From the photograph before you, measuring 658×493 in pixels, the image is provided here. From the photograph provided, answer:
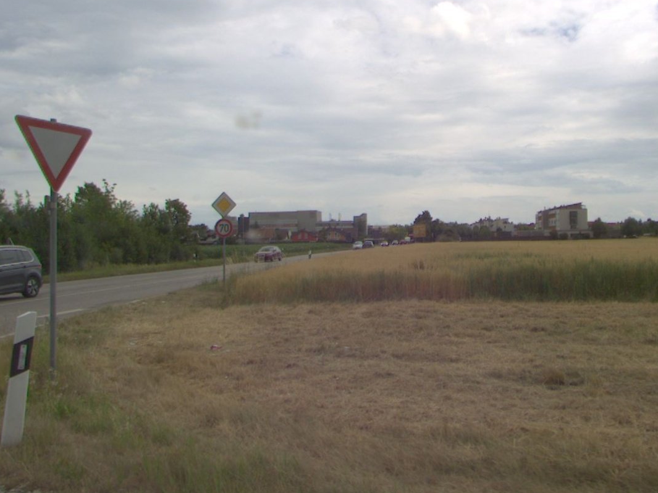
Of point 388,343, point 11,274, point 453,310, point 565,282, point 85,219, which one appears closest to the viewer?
point 388,343

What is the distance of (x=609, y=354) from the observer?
8.22 meters

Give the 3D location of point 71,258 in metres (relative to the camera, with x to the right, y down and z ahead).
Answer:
(-18.31, 0.80, 45.89)

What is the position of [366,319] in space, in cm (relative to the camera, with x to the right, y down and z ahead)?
(76, 142, 1211)

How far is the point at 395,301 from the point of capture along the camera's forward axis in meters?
15.0

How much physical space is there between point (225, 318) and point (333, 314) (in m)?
2.18

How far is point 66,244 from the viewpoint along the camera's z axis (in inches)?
1808

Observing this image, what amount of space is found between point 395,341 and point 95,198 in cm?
4885

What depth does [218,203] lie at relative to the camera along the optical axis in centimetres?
2019

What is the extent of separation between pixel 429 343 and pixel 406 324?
6.43ft

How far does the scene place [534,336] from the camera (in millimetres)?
10027

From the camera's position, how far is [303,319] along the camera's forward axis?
40.6 feet

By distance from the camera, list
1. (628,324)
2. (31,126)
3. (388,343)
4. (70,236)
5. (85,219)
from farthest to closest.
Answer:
(85,219)
(70,236)
(628,324)
(388,343)
(31,126)

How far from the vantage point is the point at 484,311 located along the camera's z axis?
507 inches

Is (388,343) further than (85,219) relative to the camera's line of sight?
No

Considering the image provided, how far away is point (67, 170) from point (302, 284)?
10135mm

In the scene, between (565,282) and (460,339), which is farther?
(565,282)

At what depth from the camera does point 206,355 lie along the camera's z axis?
8.45 metres

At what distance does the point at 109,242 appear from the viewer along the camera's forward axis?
52.9 meters

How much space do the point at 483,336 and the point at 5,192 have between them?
1643 inches

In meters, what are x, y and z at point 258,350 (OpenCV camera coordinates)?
(-0.99, 1.43, 8.88)

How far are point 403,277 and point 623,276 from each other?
19.4 feet
